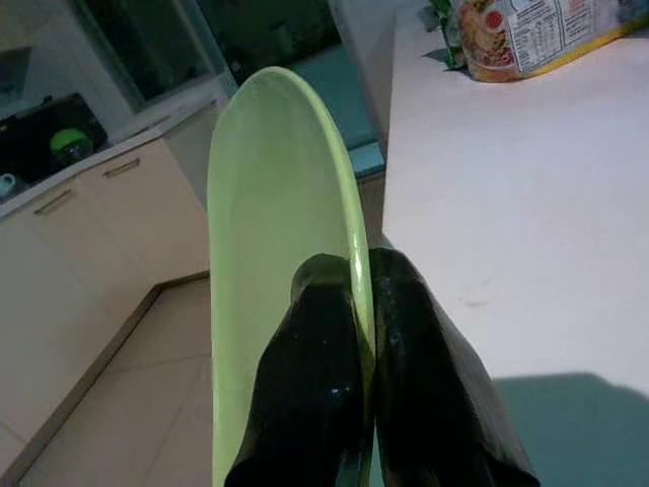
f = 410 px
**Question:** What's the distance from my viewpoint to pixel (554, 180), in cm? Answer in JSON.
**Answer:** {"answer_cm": 20}

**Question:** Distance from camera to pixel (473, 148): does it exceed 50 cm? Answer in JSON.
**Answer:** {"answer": false}

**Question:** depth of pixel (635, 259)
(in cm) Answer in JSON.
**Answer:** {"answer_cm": 14}

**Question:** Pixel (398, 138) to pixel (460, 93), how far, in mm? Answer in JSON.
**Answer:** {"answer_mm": 81}

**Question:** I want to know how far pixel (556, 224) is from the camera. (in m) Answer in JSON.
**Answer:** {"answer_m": 0.17}

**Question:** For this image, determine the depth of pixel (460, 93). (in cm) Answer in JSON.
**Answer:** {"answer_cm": 36}

